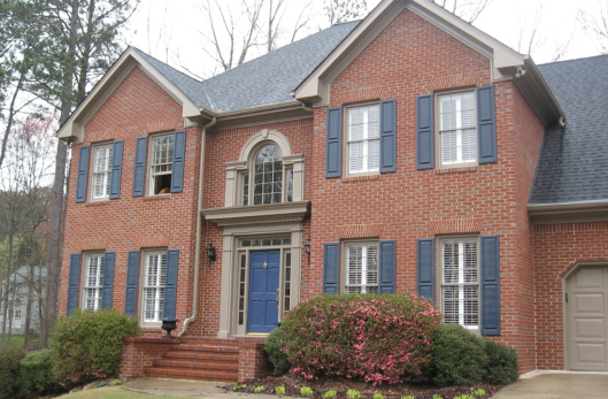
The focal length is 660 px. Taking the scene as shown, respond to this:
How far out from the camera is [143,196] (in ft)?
54.1

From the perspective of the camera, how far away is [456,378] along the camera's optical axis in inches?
416

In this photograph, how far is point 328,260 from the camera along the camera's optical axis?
13656 millimetres

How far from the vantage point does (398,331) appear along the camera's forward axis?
10743 millimetres

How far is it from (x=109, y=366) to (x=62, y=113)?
13623 mm

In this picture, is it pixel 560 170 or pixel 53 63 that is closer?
pixel 560 170

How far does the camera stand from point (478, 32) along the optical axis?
12.8 meters

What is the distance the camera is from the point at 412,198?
516 inches

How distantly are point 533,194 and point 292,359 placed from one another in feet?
19.9

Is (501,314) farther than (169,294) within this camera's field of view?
No

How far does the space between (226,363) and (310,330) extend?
8.60ft

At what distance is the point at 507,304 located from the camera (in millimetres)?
11960

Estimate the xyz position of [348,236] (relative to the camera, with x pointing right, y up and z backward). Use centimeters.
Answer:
(92, -75, -1357)

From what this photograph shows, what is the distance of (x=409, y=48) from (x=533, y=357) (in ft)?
21.7

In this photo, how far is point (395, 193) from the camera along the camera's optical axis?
43.6 ft

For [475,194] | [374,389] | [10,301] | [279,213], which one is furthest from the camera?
[10,301]

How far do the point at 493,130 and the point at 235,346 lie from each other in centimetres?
677

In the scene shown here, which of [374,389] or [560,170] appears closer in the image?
[374,389]

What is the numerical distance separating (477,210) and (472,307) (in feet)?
5.90

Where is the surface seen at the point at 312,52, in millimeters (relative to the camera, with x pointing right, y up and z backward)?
(221, 4073, -18402)

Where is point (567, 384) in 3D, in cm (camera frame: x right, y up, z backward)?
(435, -306, -1101)

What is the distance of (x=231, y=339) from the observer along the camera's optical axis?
49.1ft

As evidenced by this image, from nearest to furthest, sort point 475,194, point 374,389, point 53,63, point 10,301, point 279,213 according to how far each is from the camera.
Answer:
point 374,389 → point 475,194 → point 279,213 → point 53,63 → point 10,301
